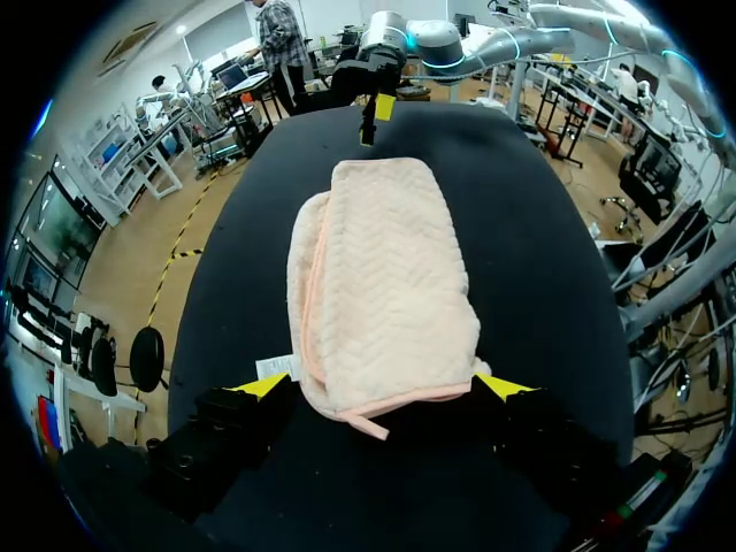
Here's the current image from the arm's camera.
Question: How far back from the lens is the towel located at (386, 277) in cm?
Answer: 25

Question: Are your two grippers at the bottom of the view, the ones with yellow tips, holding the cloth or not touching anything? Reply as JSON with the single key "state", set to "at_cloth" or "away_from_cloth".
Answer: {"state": "at_cloth"}

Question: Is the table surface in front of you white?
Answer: No, it's black.

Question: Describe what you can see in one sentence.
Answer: A folded pale pink cloth lies on a black table between yellow-tipped grippers, with robot arms, desks and people in a busy lab behind it.

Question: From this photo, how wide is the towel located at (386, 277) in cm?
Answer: 20

